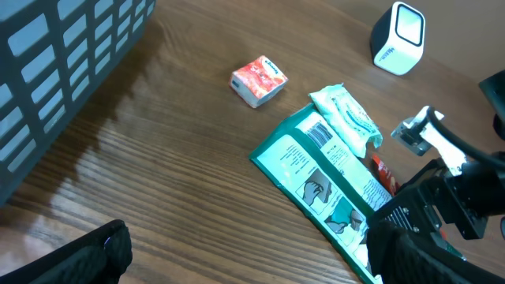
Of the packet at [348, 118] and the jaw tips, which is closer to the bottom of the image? the jaw tips
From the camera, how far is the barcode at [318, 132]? 36.0 centimetres
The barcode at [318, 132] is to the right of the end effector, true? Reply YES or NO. YES
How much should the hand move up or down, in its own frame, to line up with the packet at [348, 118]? 6.5 centimetres down
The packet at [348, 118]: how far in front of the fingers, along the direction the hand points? 29.1 centimetres
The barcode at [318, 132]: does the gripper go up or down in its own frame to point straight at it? down
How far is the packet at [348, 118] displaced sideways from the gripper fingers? 14.4 centimetres right
